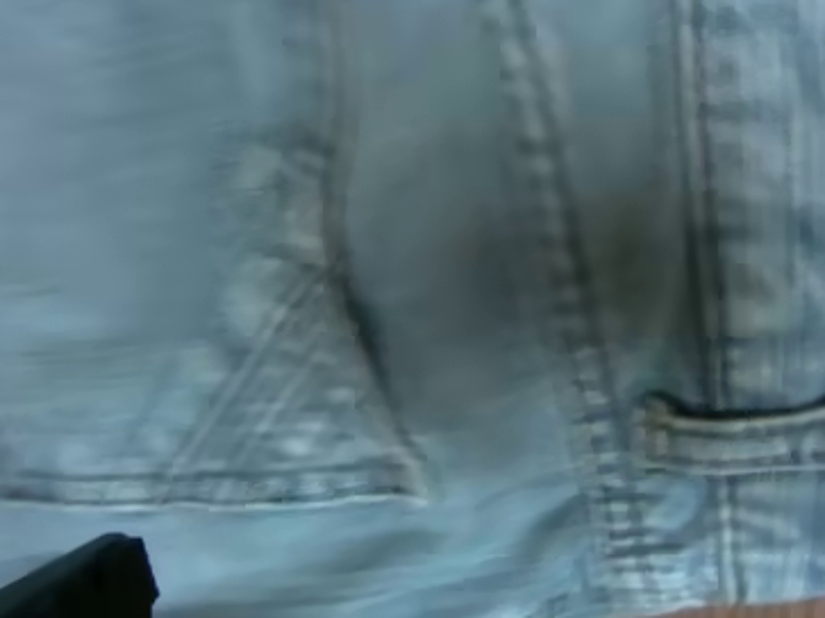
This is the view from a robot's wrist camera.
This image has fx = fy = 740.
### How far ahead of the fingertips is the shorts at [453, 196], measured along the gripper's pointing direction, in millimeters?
57 millimeters.

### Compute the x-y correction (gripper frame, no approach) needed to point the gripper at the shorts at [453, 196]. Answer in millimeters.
7 millimeters to the left and 34 millimeters up.

